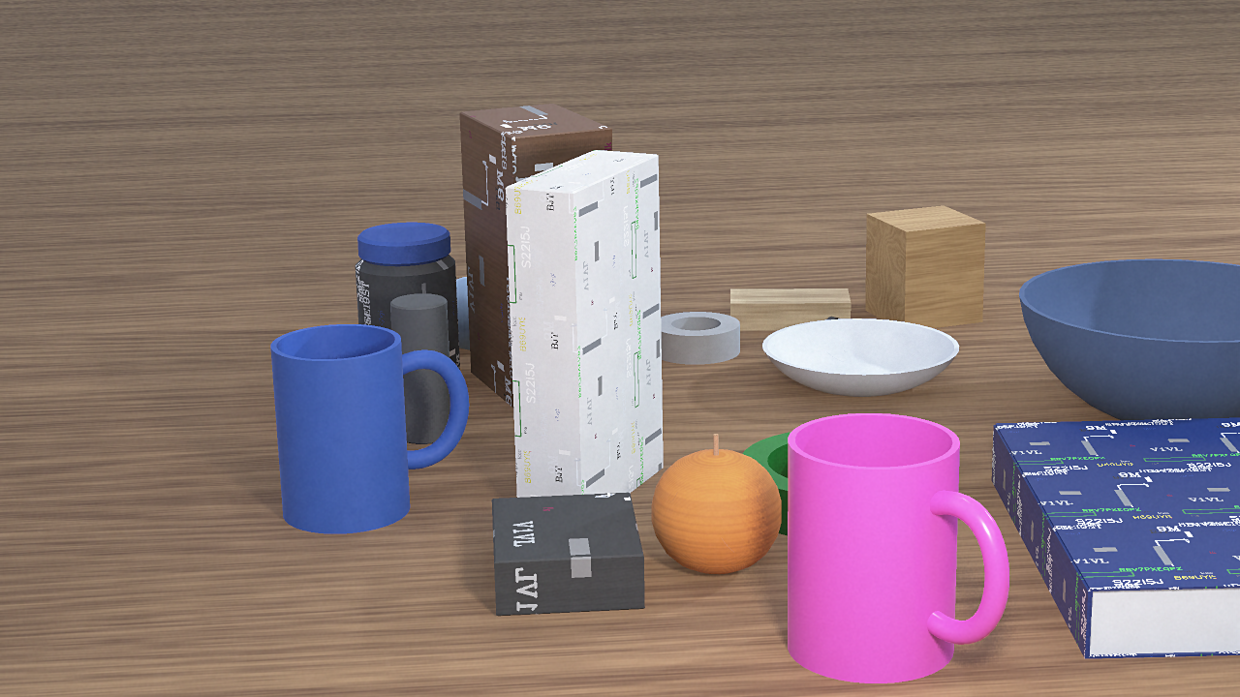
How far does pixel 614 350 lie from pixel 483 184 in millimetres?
215

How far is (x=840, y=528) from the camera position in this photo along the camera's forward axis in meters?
0.848

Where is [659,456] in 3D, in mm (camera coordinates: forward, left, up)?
(1114, -21, -59)

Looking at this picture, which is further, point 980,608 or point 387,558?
point 387,558

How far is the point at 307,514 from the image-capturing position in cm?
104.0

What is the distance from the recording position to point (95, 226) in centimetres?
171.5

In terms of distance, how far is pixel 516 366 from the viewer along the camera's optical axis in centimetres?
102.7

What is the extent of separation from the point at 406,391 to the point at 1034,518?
37.0 centimetres

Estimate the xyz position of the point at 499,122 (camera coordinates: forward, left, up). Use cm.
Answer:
(121.1, 7.1, 13.4)

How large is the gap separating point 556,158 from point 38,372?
38.6 centimetres

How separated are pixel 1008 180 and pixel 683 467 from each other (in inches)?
36.37

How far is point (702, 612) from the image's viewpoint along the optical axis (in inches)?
36.91

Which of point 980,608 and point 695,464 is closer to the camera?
point 980,608

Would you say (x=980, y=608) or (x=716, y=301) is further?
(x=716, y=301)

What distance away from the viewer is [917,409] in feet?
3.971

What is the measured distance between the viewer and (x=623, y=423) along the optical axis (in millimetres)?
1067

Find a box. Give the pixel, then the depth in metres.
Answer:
[586, 325], 1.015 metres

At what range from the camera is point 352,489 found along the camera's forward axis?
103.3 centimetres
